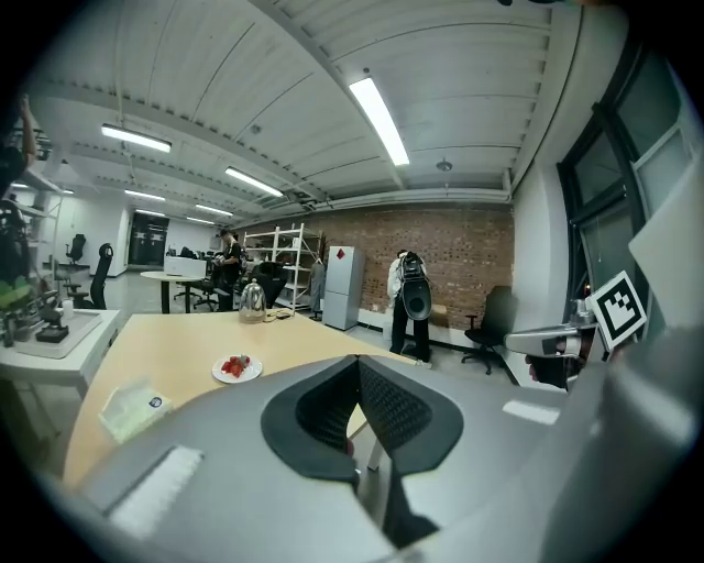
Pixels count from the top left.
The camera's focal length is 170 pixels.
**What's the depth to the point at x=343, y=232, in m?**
Relative to the camera, the point at x=343, y=232 sits at a depth of 3.62 metres.

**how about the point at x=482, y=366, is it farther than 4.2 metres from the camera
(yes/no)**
no

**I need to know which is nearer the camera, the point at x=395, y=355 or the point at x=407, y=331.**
Looking at the point at x=395, y=355 and the point at x=407, y=331, the camera sits closer to the point at x=395, y=355.

